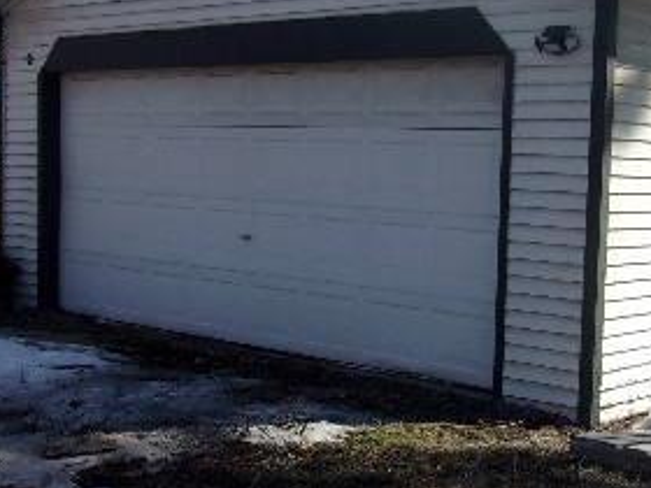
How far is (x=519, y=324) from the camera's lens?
709 cm

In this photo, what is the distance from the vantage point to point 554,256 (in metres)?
6.87

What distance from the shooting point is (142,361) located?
343 inches

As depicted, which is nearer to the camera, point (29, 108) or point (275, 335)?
point (275, 335)

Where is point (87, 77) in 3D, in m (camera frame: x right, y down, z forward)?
(-2.03, -1.43, 10.56)

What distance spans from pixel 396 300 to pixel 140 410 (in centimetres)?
190

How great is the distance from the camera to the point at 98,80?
34.3ft

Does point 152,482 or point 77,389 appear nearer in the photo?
point 152,482

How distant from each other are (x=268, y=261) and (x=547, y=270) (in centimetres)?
269

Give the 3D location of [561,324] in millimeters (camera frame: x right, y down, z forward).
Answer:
(1382, 471, 6832)

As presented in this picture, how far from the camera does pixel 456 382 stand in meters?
7.57

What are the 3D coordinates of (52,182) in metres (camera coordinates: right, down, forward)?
(-2.39, -0.54, 10.84)

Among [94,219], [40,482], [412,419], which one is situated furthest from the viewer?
[94,219]

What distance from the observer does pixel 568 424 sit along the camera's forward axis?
22.2ft

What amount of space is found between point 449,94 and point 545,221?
1.22 m

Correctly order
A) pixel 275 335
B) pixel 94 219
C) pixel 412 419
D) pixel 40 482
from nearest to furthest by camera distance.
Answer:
1. pixel 40 482
2. pixel 412 419
3. pixel 275 335
4. pixel 94 219

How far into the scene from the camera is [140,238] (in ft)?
33.2

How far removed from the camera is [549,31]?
677cm

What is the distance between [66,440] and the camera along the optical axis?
20.7 feet

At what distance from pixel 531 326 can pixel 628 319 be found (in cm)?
59

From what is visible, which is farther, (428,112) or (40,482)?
(428,112)

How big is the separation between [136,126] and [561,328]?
466cm

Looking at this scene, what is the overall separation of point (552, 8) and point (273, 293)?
10.6ft
